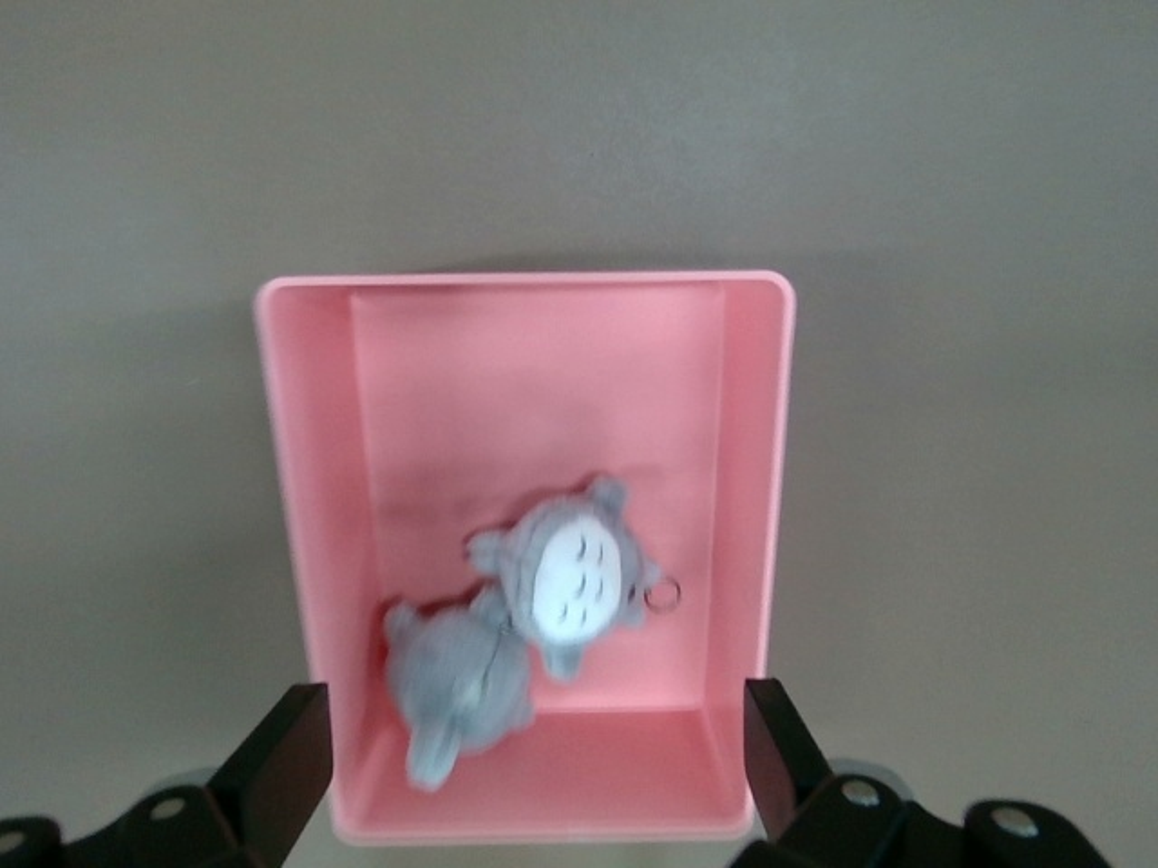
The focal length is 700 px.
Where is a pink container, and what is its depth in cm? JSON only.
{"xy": [436, 398], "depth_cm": 42.5}
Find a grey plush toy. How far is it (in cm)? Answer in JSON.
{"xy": [576, 574], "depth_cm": 38.8}
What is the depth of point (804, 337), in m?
0.414
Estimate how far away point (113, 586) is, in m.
0.459
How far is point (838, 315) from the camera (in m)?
0.410
